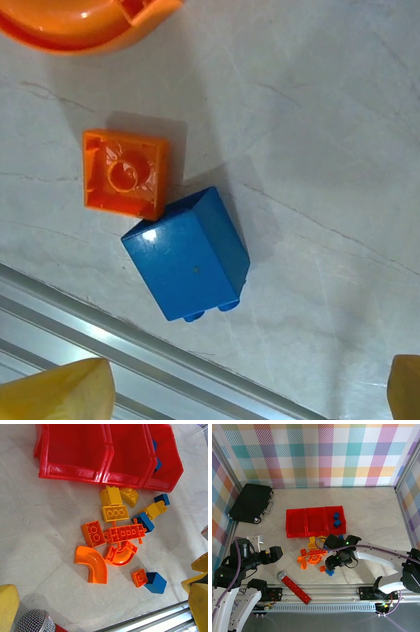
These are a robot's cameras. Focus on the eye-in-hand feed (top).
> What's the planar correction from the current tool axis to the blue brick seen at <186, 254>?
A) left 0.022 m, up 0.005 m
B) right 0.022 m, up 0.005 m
A) left 0.022 m, up 0.005 m
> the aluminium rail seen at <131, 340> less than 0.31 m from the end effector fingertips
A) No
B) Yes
B) Yes
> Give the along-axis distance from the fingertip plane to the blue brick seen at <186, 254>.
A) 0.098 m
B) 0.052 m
B) 0.052 m
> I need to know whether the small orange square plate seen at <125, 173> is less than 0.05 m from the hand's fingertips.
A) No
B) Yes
A) No
